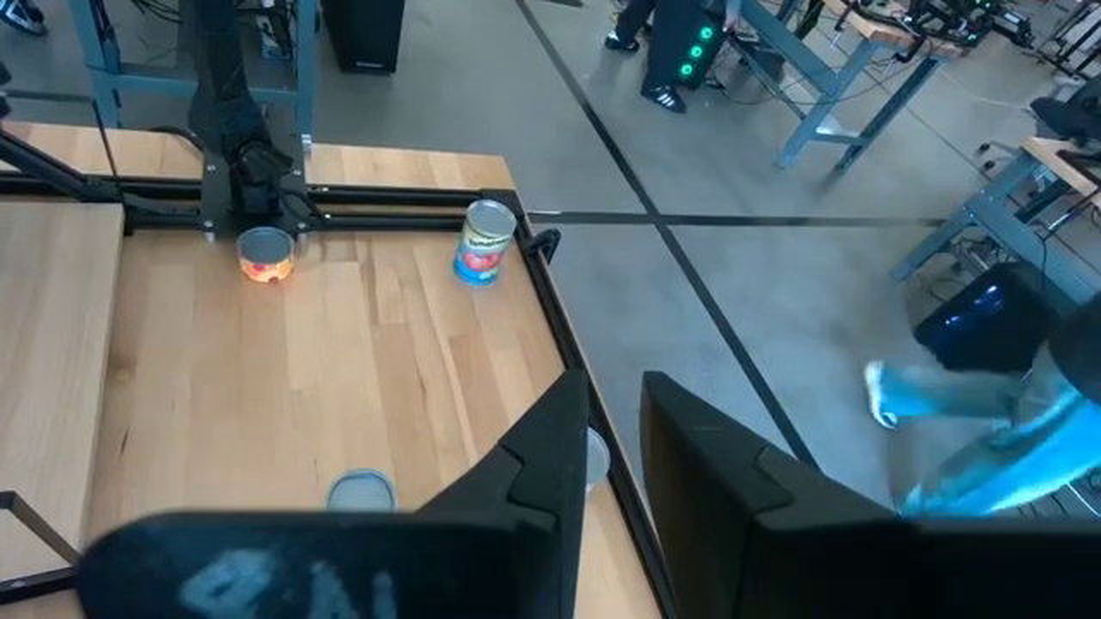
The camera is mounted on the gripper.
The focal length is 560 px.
Determine whether the can located at (491, 220) is narrower than 5.4 inches. Reply YES or NO.
YES

how long is the can located at (491, 220) actually, not in the image
(Unit: inches)
4.6 inches

Distance of the can located at (491, 220) from the lens? (Unit: inches)
29.4 inches

